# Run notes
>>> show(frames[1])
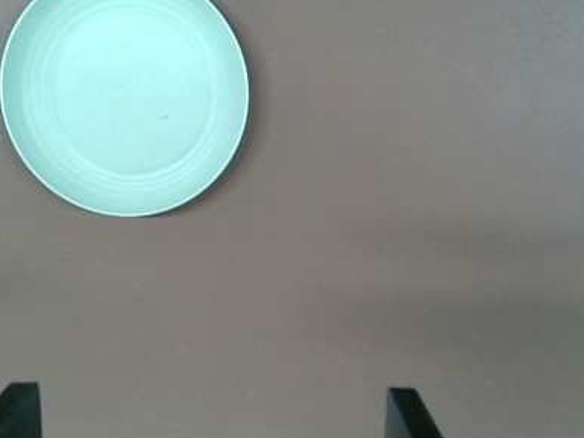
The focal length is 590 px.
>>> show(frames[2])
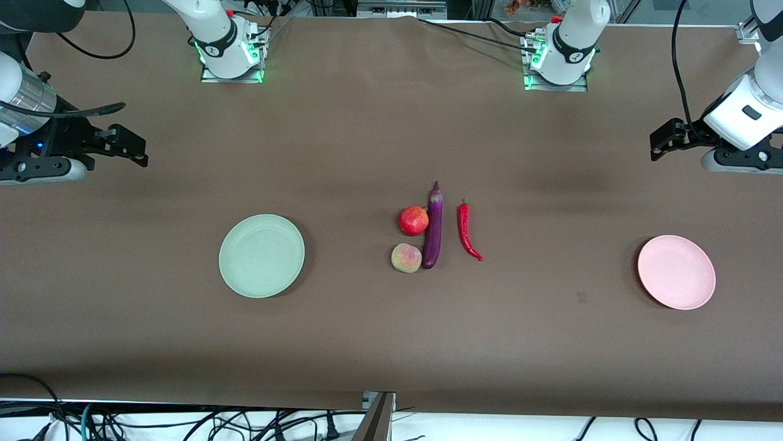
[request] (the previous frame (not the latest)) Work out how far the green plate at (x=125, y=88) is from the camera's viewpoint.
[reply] 53.2 cm
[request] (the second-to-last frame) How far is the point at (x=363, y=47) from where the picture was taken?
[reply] 53.5 cm
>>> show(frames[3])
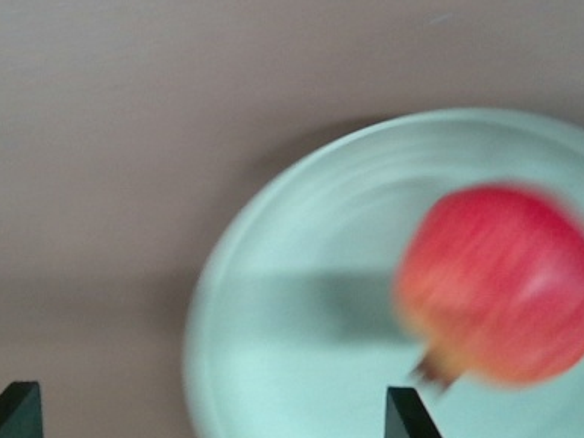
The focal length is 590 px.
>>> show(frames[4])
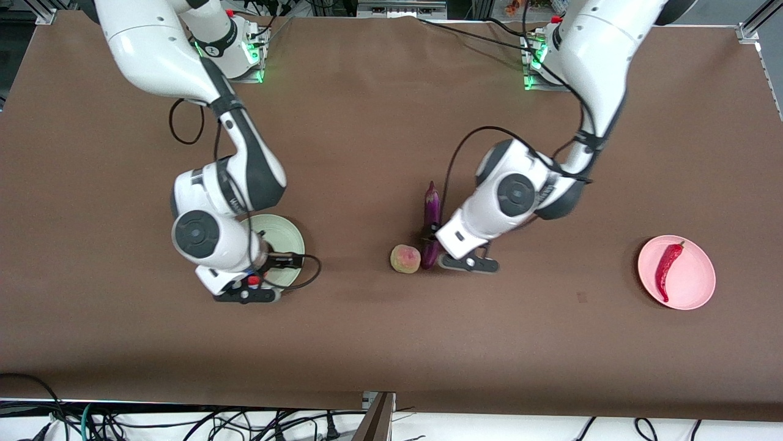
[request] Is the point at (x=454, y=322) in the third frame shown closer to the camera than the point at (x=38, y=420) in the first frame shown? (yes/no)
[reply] no
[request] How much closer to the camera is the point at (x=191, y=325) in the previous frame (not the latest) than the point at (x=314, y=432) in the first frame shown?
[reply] 32.6 cm
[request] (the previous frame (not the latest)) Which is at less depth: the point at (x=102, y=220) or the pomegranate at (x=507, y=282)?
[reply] the pomegranate at (x=507, y=282)
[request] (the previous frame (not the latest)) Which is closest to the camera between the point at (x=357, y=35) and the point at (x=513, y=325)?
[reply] the point at (x=513, y=325)
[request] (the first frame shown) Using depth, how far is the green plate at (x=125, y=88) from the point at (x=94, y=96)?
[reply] 3.0 cm
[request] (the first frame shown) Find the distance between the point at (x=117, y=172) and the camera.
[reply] 54.8 cm
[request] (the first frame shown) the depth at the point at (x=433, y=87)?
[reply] 54.5 cm
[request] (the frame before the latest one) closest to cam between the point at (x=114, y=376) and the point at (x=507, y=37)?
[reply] the point at (x=507, y=37)
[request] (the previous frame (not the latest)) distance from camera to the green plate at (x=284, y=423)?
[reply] 29.5 cm
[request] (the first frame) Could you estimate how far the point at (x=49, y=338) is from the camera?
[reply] 59.1 cm
